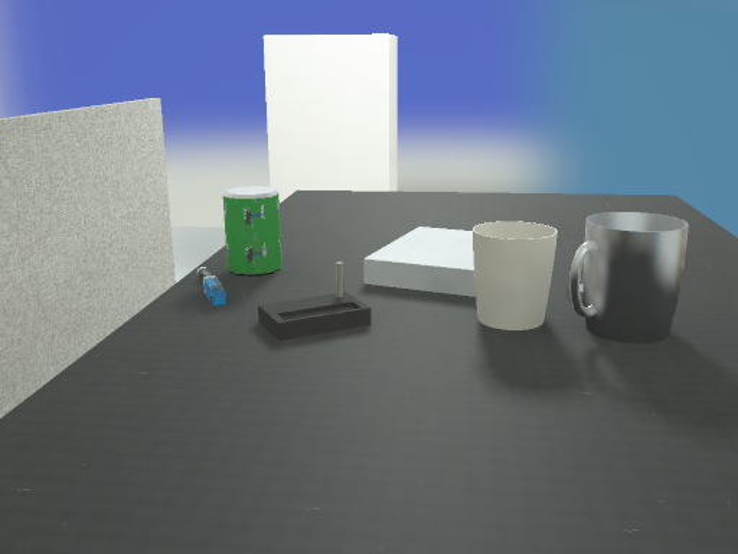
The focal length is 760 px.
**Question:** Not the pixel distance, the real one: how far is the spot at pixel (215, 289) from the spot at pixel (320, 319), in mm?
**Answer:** approximately 160 mm

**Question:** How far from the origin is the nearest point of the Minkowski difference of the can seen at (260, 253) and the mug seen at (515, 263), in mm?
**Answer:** approximately 296 mm

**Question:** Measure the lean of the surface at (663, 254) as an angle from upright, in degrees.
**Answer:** approximately 1 degree

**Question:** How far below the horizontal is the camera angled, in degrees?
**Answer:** approximately 16 degrees

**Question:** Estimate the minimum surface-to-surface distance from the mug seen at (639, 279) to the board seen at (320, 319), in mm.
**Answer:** approximately 208 mm

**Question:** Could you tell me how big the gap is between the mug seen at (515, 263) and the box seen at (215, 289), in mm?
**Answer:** approximately 290 mm

